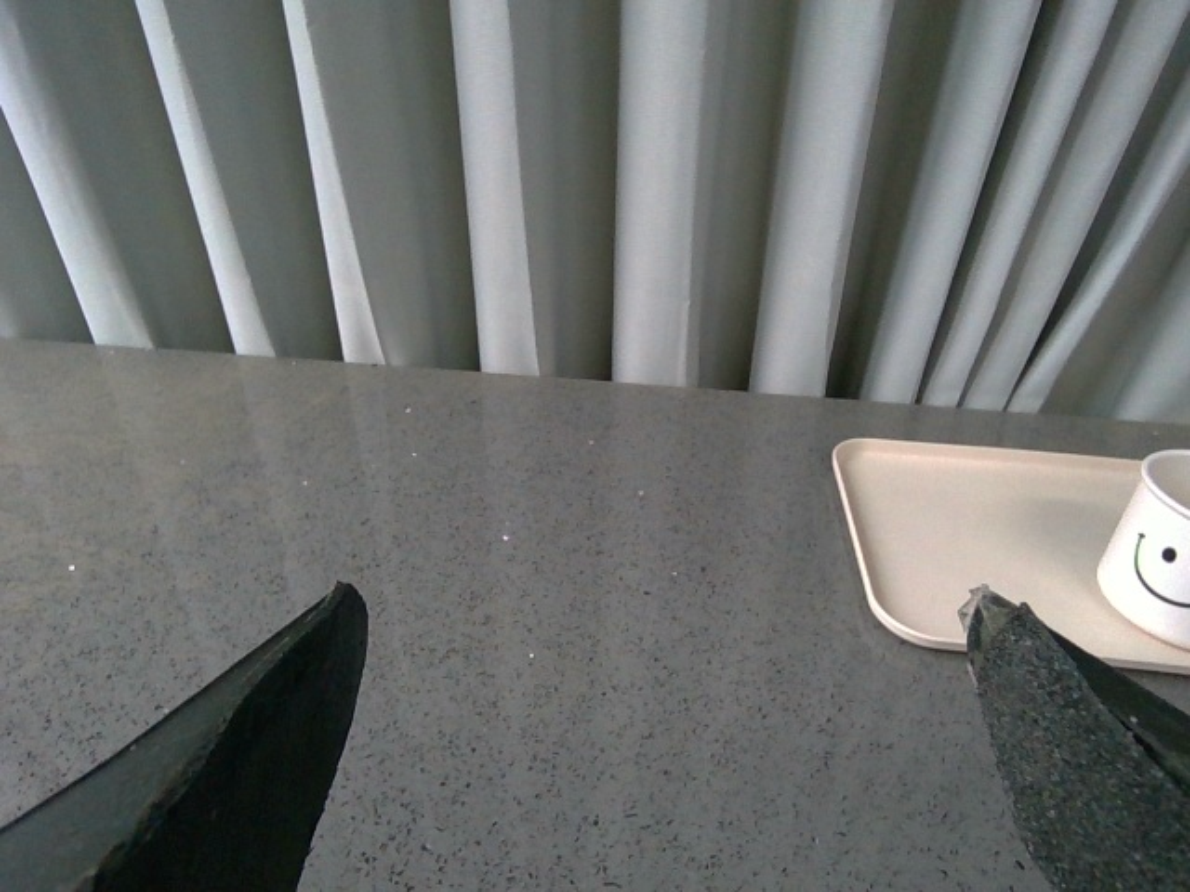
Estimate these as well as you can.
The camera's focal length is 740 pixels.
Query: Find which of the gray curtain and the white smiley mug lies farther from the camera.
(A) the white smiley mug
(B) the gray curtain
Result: (B)
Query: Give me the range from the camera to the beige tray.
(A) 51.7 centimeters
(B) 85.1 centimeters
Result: (A)
